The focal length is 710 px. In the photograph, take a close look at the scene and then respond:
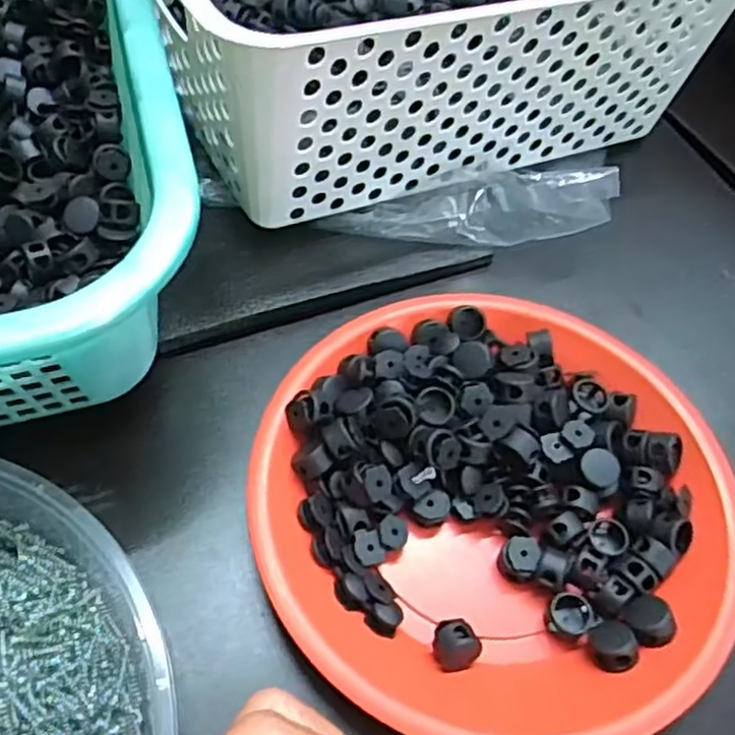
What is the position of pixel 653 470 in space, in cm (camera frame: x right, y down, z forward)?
(12.0, 4.4, 30.5)

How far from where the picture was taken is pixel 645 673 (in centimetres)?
26.3

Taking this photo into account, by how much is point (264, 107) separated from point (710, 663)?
0.910 ft

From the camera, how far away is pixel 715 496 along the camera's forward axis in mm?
301

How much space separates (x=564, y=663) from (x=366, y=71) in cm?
25.4

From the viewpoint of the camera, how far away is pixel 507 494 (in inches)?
12.13

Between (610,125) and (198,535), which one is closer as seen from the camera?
(198,535)

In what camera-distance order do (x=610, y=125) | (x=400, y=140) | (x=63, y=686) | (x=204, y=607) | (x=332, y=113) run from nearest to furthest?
(x=63, y=686) → (x=204, y=607) → (x=332, y=113) → (x=400, y=140) → (x=610, y=125)

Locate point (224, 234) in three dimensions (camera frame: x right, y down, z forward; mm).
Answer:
(-77, -71, 379)

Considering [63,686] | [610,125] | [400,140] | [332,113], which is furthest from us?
[610,125]

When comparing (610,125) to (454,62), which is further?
(610,125)

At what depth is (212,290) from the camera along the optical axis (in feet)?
1.167

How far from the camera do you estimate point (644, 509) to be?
0.298 m

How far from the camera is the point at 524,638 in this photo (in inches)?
11.24

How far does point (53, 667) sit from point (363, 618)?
0.116 m

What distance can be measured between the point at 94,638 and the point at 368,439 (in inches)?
5.20

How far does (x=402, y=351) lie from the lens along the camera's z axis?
32.4 centimetres

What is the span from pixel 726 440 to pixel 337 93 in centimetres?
23.8

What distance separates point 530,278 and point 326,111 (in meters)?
0.155

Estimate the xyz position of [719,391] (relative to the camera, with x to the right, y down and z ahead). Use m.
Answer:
(0.169, 0.012, 0.350)

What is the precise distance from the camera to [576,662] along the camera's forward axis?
27.5cm

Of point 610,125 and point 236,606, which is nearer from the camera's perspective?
point 236,606

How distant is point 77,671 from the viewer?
0.830ft
